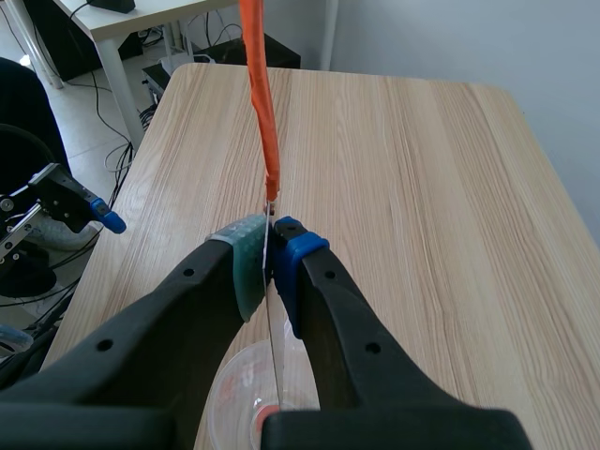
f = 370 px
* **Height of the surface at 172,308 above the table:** 283 millimetres
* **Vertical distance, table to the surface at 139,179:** 0 millimetres
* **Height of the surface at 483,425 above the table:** 305 millimetres
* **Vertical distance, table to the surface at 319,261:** 272 millimetres
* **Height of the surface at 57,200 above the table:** 109 millimetres
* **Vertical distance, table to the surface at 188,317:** 277 millimetres
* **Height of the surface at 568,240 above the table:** 0 millimetres
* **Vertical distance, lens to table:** 354 millimetres
